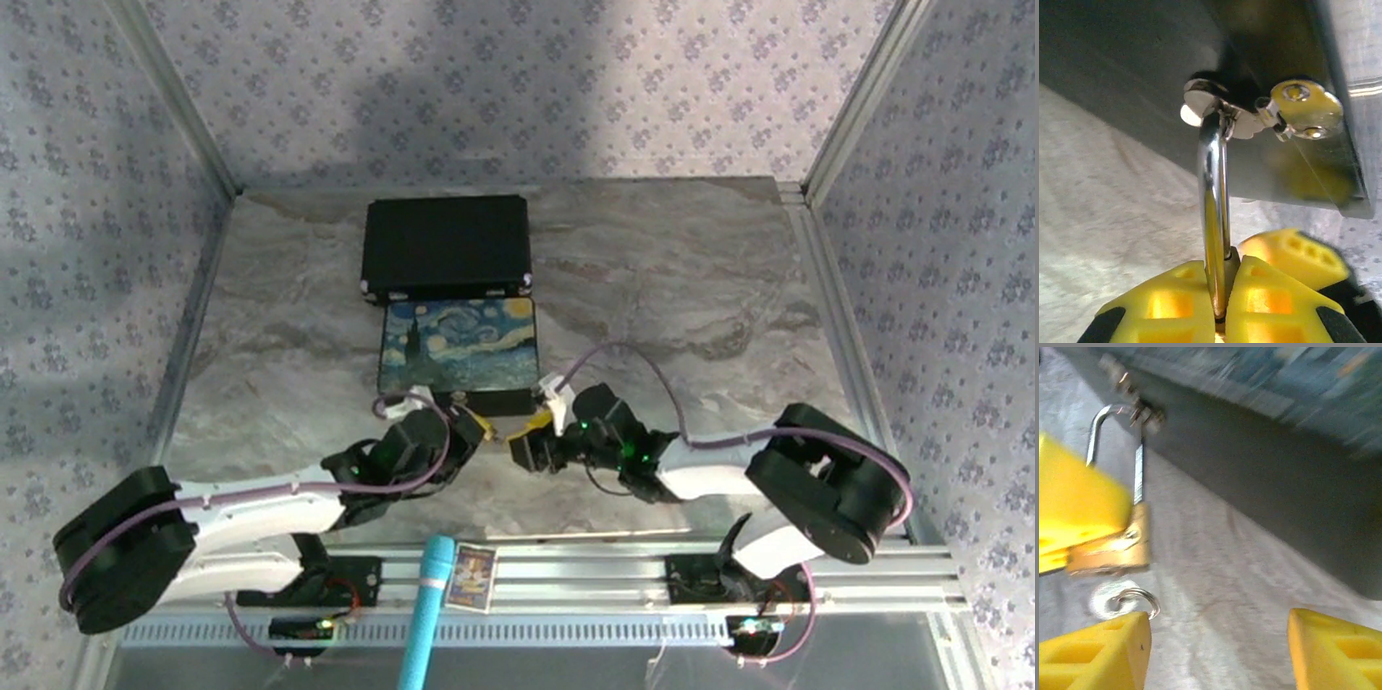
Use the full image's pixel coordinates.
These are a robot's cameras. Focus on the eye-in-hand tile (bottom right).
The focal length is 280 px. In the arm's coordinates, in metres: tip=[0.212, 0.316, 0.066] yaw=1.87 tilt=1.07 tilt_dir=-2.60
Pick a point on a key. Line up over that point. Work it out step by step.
Key: pixel (1119, 600)
Spot straight below the gripper: (1262, 645)
Offset right in the image ~ -0.089 m
Offset up in the image ~ 0.033 m
Image right, in the arm's axes = (cos(yaw), sin(yaw)) = (cos(1.87), sin(1.87)) = (-0.295, 0.956)
Image up, in the arm's axes = (-sin(yaw), cos(yaw)) = (-0.956, -0.295)
Move = offset right * image right + offset up * image up = -0.089 * (-0.295, 0.956) + 0.033 * (-0.956, -0.295) = (-0.005, -0.095) m
Goal = tip + move = (0.212, 0.316) + (-0.005, -0.095) = (0.207, 0.221) m
Length of the move = sqrt((-0.005)**2 + (-0.095)**2) = 0.095 m
Lined up already (within 0.02 m)? 0.095 >= 0.02, so no
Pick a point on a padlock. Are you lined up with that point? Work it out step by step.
Padlock: pixel (1116, 550)
Spot straight below the gripper: (1262, 645)
Offset right in the image ~ -0.031 m
Offset up in the image ~ 0.025 m
Image right, in the arm's axes = (cos(yaw), sin(yaw)) = (cos(1.87), sin(1.87)) = (-0.295, 0.956)
Image up, in the arm's axes = (-sin(yaw), cos(yaw)) = (-0.956, -0.295)
Move = offset right * image right + offset up * image up = -0.031 * (-0.295, 0.956) + 0.025 * (-0.956, -0.295) = (-0.015, -0.037) m
Goal = tip + move = (0.212, 0.316) + (-0.015, -0.037) = (0.197, 0.279) m
Length of the move = sqrt((-0.015)**2 + (-0.037)**2) = 0.040 m
Lined up (within 0.02 m)? 0.040 >= 0.02, so no
